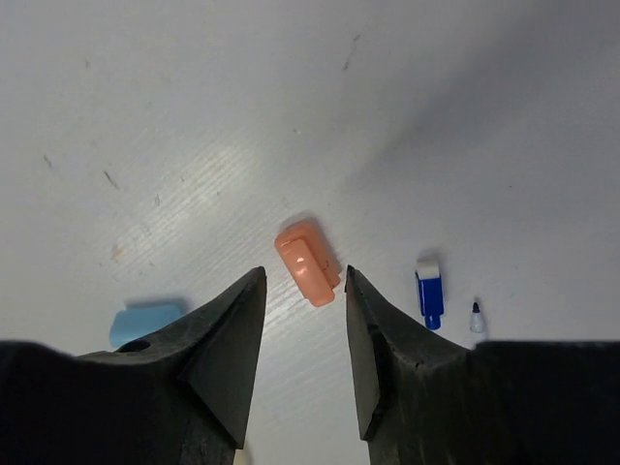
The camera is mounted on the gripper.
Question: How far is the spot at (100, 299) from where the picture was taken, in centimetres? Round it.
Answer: ~24 cm

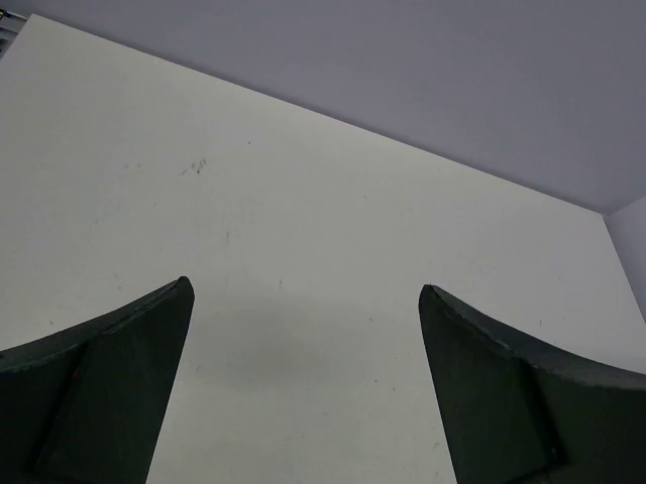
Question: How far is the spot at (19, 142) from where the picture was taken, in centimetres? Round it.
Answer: ~43 cm

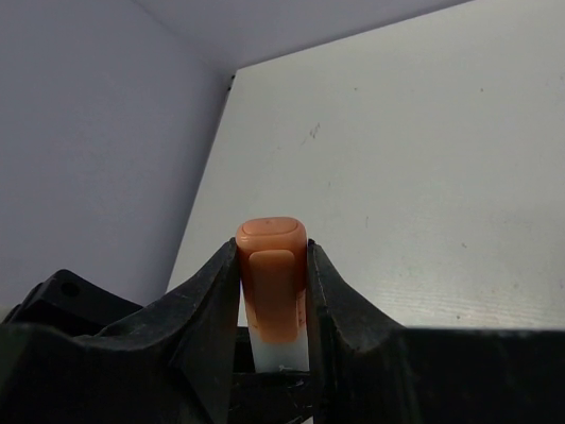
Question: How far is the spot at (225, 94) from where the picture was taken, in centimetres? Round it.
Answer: ~90 cm

